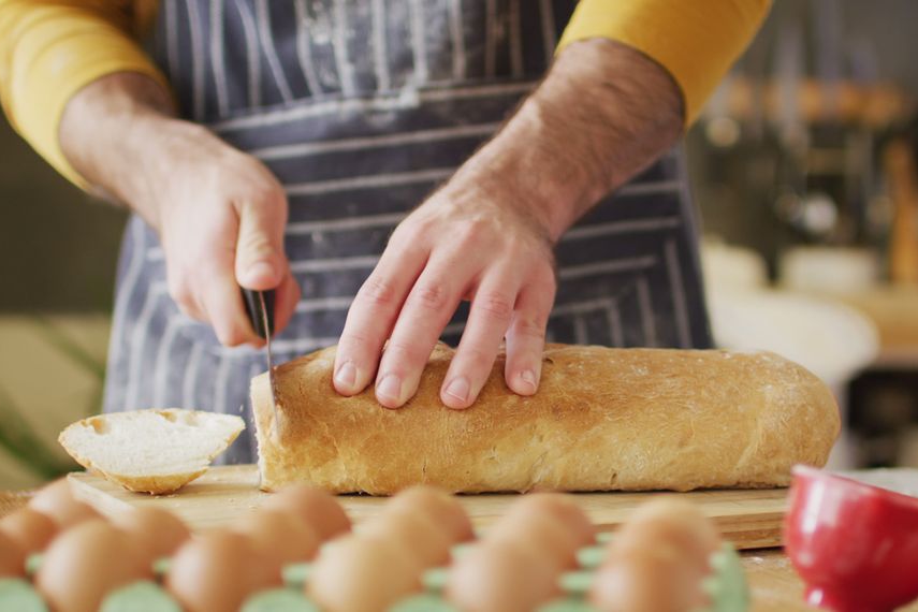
The spot at (224,241) is how far from the camera?
About 104.6 centimeters.
What's the straight distance from the knife at (265,332) over to the loaf of bread at (554,424)?
About 18.0 centimeters.
Compute the depth of the wooden cutting board in camera coordinates.
About 98.4 centimeters.
Quick sanity check: the knife more than 130 centimeters out from the camera? Return a boolean.
False
